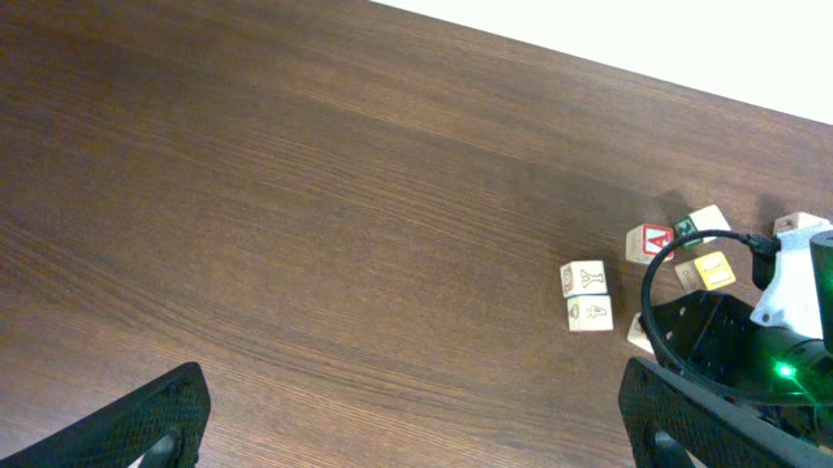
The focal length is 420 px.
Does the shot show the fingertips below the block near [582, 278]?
yes
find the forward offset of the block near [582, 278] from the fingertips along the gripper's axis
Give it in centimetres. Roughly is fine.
approx. 26 cm
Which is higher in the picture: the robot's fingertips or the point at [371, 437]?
the robot's fingertips
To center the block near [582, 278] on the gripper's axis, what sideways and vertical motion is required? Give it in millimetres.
150 mm to the right, then 133 mm down
